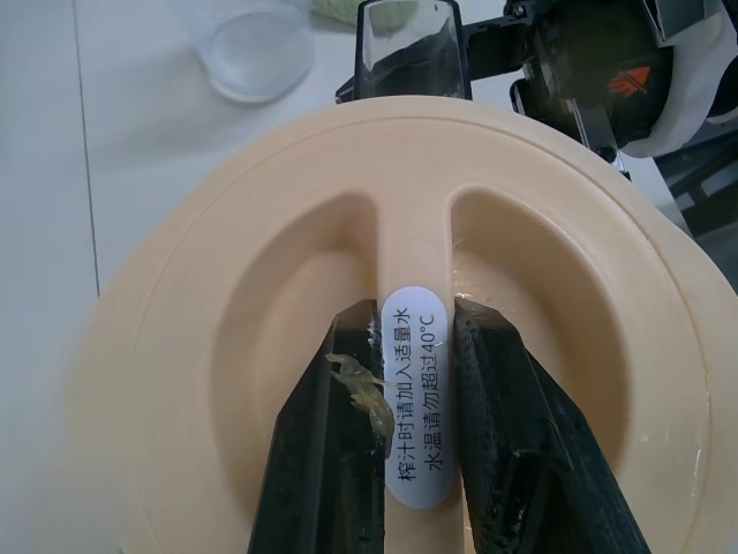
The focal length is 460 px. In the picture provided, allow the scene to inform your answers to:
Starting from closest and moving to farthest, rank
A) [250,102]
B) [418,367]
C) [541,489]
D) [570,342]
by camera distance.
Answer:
1. [541,489]
2. [418,367]
3. [570,342]
4. [250,102]

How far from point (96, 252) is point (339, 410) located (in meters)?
0.28

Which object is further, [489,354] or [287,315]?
[287,315]

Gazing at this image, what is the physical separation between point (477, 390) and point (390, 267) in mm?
35

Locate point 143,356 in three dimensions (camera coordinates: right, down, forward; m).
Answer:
(-0.047, 0.016, 0.095)

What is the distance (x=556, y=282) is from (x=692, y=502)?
0.163 ft

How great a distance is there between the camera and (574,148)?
0.11 meters

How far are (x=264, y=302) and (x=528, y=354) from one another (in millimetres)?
63

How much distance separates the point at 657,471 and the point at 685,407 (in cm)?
1.4

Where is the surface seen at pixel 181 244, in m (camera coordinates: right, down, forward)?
(-0.042, -0.008, 0.103)

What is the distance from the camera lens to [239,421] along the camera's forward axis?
0.10 metres

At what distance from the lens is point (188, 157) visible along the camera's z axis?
0.997ft

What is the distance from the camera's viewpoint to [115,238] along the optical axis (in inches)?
11.36

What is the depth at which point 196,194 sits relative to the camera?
10.8 cm

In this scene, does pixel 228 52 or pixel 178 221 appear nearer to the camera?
pixel 178 221

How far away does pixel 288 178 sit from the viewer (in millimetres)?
107

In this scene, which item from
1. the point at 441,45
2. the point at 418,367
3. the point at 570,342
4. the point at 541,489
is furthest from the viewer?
the point at 441,45

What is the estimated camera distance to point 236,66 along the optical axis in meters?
0.32

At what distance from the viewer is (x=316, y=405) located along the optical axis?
0.07 m

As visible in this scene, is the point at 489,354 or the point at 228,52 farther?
the point at 228,52

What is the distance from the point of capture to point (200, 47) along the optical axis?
0.32 meters

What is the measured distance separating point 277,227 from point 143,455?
2.16 inches

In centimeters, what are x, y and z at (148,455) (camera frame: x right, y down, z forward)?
(-4.4, 3.5, 9.0)
